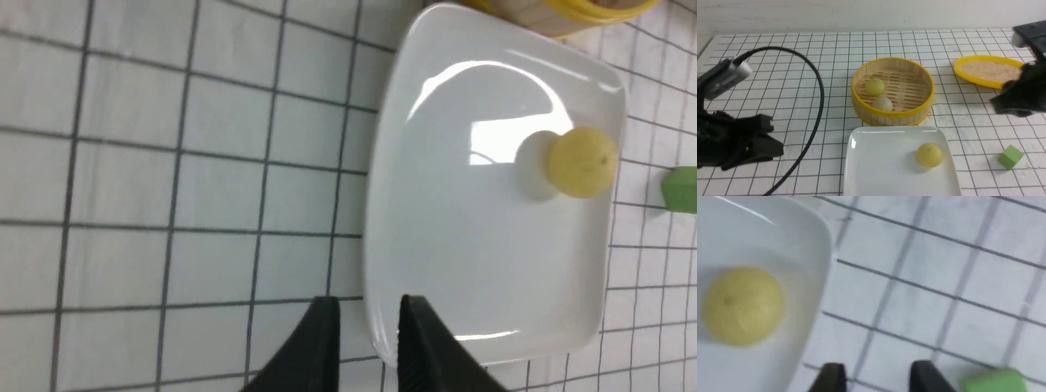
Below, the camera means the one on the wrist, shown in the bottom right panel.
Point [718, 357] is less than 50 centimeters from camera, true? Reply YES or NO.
YES

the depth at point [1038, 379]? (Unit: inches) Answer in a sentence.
Relative to the camera, point [1038, 379] sits at a depth of 12.4 inches.

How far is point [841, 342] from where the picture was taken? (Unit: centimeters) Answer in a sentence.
Point [841, 342] appears at a camera distance of 32.2 centimeters.

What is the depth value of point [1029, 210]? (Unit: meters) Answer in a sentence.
Relative to the camera, point [1029, 210] sits at a depth of 0.324 meters.

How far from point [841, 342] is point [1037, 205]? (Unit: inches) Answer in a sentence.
The segment joining point [1037, 205] and point [841, 342] has a length of 6.9 inches.

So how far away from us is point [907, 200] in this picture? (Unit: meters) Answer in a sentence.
From where the picture was taken, point [907, 200] is about 0.328 meters away.

